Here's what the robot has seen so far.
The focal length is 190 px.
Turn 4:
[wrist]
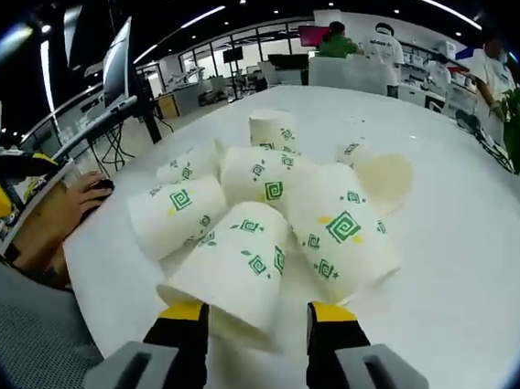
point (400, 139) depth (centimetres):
32.7
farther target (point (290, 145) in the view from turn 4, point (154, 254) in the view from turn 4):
point (290, 145) in the view from turn 4
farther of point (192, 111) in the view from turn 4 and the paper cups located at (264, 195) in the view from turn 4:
point (192, 111) in the view from turn 4
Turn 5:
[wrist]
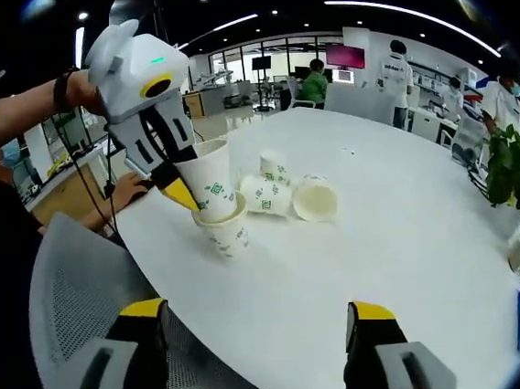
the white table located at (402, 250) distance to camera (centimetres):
25.1
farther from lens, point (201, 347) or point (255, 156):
point (255, 156)
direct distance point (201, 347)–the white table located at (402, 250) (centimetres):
33.9
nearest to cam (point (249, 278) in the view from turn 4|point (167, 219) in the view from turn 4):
point (249, 278) in the view from turn 4
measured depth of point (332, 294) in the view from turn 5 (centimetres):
21.5
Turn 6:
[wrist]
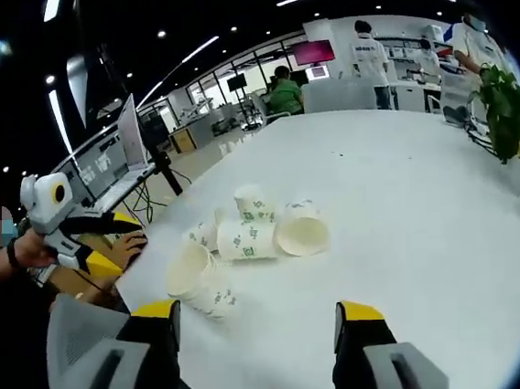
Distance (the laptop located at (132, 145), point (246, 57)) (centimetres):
499.1
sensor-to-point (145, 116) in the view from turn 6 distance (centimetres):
460.7
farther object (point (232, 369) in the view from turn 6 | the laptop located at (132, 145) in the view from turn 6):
laptop located at (132, 145) in the view from turn 6
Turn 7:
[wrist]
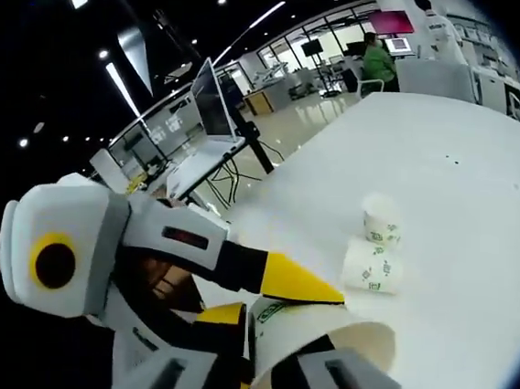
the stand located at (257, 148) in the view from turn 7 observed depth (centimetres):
65.9
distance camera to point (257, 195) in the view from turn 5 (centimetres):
32.1
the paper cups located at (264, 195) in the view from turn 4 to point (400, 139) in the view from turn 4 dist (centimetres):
36.7
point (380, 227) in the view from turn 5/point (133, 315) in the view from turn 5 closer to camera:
point (133, 315) in the view from turn 5
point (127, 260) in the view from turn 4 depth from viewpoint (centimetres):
17.5
